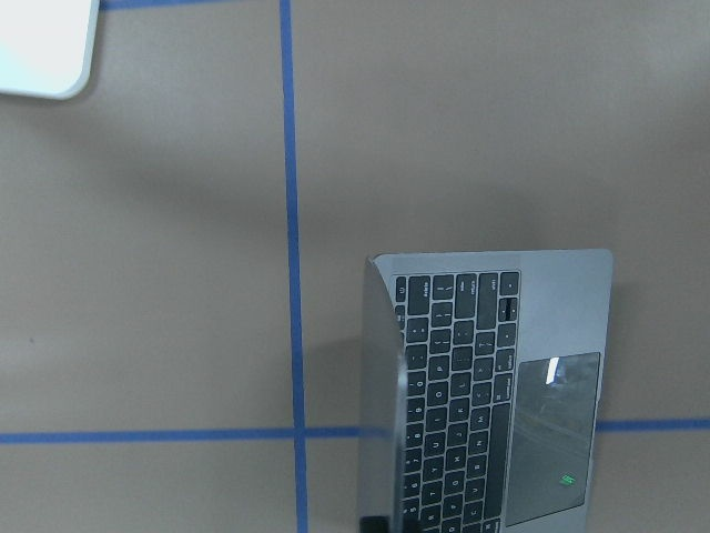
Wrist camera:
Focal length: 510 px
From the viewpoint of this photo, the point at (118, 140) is 45 cm away.
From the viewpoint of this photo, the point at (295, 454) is 46 cm away.
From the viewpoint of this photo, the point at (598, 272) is 40 cm away.
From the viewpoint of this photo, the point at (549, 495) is 43 cm away.
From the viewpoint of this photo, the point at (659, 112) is 44 cm away.
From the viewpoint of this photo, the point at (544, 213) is 44 cm away.
